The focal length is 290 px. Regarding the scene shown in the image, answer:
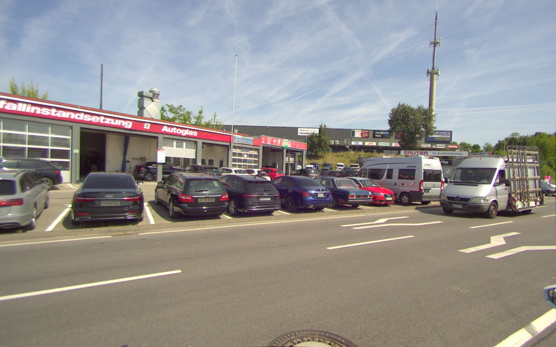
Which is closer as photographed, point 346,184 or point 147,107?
point 346,184

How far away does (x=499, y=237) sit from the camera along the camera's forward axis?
733 cm

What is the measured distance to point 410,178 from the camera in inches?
616

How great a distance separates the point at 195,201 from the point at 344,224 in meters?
4.79

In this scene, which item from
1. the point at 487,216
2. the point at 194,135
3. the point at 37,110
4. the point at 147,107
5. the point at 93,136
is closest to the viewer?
the point at 487,216

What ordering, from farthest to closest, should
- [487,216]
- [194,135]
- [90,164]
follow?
1. [90,164]
2. [194,135]
3. [487,216]

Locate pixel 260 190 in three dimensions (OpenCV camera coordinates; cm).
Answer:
(-69, 51, 1017)

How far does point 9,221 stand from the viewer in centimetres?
682

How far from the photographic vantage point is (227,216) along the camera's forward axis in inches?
399

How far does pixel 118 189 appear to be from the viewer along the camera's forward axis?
8.06 meters

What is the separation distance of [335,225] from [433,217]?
4.38m

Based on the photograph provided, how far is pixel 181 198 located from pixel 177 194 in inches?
7.4

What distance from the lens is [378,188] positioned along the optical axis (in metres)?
15.0

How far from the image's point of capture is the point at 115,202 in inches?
315

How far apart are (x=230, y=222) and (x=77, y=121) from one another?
15257mm

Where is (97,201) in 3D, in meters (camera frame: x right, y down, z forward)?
(-5.02, 0.69, 7.86)

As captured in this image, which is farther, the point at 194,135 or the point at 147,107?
the point at 147,107

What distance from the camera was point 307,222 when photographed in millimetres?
9169

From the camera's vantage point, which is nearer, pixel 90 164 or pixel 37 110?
pixel 37 110

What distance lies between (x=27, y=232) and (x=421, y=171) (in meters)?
16.1

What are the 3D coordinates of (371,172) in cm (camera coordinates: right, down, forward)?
(596, -21, 1855)

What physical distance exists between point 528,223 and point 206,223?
10.8 metres

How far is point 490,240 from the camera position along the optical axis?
6939 mm
